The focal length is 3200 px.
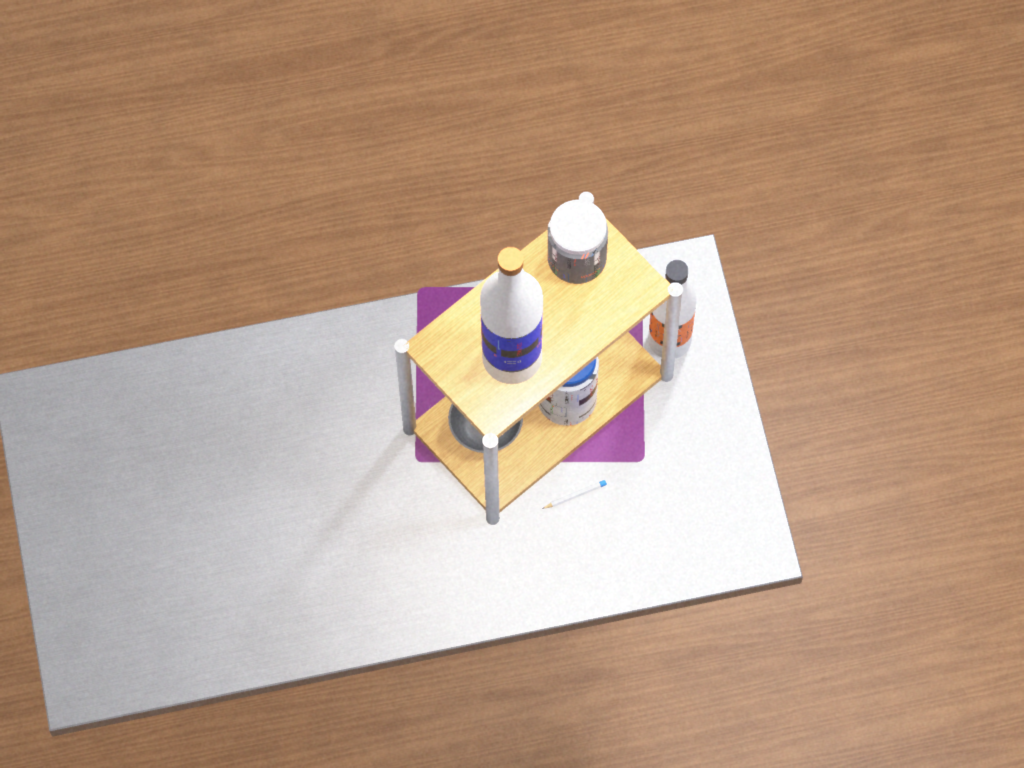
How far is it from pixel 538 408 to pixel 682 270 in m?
0.306

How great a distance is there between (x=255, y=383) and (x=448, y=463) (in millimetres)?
292

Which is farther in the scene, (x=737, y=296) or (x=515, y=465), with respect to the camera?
(x=737, y=296)

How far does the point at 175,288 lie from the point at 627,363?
1266mm

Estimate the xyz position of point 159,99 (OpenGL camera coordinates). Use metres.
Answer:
(-0.608, 0.491, -5.514)

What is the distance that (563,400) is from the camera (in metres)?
4.226

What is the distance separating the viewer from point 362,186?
545.0cm

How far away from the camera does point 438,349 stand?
13.313ft

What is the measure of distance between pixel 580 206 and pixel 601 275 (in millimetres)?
118

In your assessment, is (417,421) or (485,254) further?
(485,254)

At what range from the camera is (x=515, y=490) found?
4281 millimetres

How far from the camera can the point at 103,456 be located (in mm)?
4317

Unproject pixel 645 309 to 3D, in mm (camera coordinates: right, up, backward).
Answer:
(170, 95, -4077)

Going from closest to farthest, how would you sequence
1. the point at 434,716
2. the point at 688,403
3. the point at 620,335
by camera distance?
the point at 620,335 < the point at 688,403 < the point at 434,716

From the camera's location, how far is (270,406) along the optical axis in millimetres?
4343

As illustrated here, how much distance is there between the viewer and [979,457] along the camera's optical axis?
525.8 cm

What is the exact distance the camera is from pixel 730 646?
513.8cm
